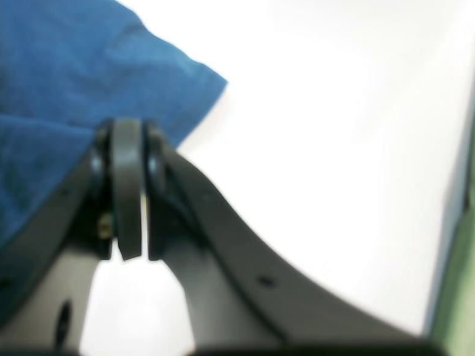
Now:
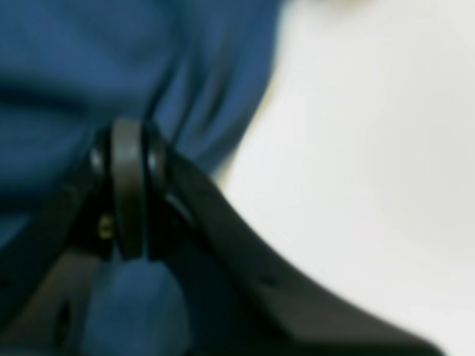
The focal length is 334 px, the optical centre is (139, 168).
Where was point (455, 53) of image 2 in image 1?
[88, 8]
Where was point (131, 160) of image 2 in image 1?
moved
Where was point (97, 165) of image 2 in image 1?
on the gripper
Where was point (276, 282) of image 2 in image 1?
on the gripper
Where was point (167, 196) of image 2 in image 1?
on the gripper
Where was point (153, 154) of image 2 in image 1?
on the gripper
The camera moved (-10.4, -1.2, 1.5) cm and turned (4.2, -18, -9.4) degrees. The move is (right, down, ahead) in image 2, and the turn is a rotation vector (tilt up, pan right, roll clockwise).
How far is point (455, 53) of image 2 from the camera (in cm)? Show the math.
In image 1: (88, 8)
Lens distortion: too large to triangulate
Estimated depth ≈ 14.8 cm
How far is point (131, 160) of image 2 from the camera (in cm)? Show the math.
In image 1: it moved, so can't triangulate
Estimated depth ≈ 9.2 cm
